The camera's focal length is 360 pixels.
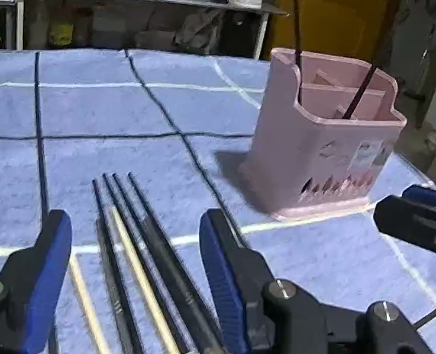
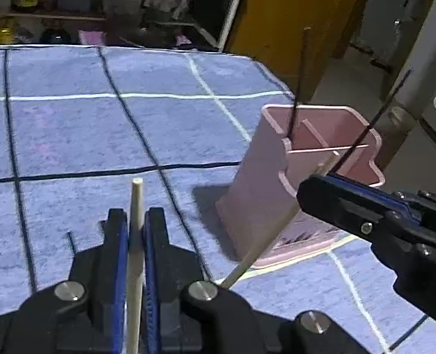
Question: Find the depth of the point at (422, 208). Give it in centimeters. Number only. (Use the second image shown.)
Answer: 17

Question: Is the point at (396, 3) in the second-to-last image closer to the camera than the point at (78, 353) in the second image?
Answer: nope

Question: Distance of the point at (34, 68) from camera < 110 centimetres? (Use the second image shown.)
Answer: yep

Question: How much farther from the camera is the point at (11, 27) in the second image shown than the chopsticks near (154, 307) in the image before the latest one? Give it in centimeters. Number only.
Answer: 105

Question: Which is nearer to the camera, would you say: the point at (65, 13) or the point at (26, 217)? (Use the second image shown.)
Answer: point at (26, 217)

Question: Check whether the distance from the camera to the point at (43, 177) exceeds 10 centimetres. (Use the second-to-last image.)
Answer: yep

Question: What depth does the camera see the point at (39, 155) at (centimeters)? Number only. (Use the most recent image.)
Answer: 37

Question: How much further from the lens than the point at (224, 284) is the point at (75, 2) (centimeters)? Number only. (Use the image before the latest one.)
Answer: 124

